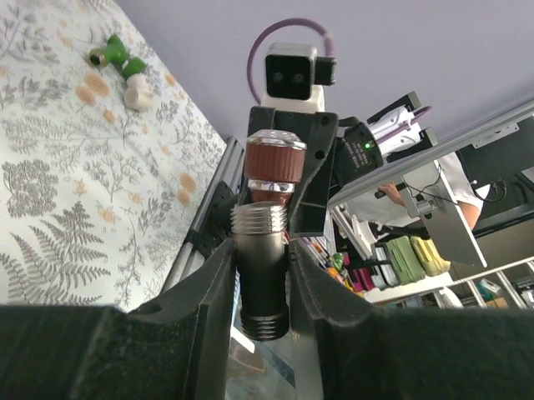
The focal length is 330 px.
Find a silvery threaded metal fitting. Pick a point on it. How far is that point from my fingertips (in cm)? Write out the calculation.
Where the fingertips would meet: pixel (260, 244), depth ≈ 14.9 cm
Silvery threaded metal fitting: pixel (259, 222), depth ≈ 12.2 cm
Forward = object depth - fingertip depth = 12.2 - 14.9 = -2.7 cm
Right of the fingertips ≈ 0.0 cm
Down from the fingertips ≈ -1.2 cm
Straight-line distance = √(forward² + right² + down²) = √((-2.7)² + 0.0² + (-1.2)²) = 3.0 cm
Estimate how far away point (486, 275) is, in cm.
387.5
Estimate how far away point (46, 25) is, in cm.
44.2
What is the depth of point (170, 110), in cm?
62.9
